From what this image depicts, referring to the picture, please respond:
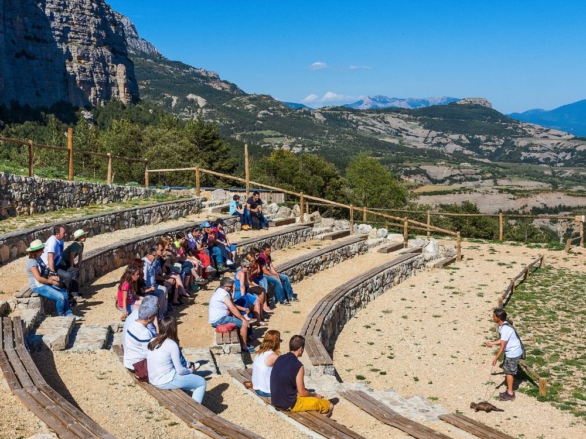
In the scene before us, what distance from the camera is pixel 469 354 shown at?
38.0 feet

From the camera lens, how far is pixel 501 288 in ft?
54.2

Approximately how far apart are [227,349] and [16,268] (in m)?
5.19

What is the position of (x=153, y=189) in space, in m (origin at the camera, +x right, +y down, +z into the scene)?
(-5.10, -1.10, 21.38)

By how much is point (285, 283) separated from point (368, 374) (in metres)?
3.49

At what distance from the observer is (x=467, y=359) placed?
11273mm

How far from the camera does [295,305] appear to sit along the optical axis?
13219 millimetres

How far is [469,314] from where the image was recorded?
14367 mm

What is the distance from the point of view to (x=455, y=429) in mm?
6949

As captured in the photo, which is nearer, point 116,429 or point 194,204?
point 116,429

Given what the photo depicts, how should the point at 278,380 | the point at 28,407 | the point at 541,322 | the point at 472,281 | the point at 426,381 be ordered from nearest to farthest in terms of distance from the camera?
1. the point at 28,407
2. the point at 278,380
3. the point at 426,381
4. the point at 541,322
5. the point at 472,281

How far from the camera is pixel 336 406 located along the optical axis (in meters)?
7.31

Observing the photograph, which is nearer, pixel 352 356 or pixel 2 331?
pixel 2 331

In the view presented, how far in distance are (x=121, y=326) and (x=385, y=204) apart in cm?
6285

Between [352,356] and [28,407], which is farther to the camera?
[352,356]

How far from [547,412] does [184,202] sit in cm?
1393

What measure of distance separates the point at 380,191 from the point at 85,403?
231ft

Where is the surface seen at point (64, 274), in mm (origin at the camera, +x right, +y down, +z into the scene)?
(-3952, 959, 10109)

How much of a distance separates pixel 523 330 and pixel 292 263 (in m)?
5.91

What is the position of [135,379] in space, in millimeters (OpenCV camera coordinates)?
(-1807, 1840, 6703)

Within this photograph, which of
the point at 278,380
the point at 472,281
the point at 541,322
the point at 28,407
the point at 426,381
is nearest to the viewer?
the point at 28,407

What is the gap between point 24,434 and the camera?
4965mm

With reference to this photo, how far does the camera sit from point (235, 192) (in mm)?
23781
